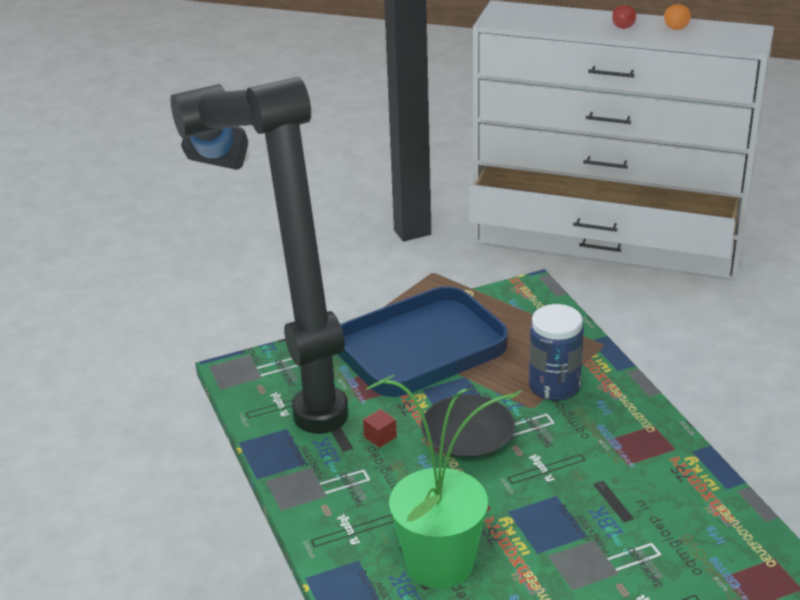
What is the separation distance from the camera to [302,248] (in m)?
1.898

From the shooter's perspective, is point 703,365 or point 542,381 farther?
point 703,365

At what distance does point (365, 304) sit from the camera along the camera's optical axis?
12.108 feet

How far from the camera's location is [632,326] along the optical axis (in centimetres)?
356.4

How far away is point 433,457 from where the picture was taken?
1.696 m

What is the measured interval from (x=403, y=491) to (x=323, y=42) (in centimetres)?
365.2

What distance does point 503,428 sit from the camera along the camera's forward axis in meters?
2.019

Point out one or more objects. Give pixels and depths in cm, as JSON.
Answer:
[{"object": "jar", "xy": [556, 352], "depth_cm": 202.8}, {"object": "cube", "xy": [379, 428], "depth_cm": 199.4}]

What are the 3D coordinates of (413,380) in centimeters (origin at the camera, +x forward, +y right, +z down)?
(210.6, 2.2, 12.8)

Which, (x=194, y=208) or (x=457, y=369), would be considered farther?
(x=194, y=208)

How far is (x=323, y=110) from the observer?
4.688 m

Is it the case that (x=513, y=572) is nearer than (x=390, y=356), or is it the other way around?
(x=513, y=572)

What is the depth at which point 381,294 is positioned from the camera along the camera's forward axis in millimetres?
3729

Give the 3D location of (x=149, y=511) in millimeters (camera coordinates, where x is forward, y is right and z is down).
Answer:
(3036, -576, 487)

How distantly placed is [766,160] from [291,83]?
9.244 feet

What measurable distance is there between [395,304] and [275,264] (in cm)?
164.5

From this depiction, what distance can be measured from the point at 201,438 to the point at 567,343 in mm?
1456

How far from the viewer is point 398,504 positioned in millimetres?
1741
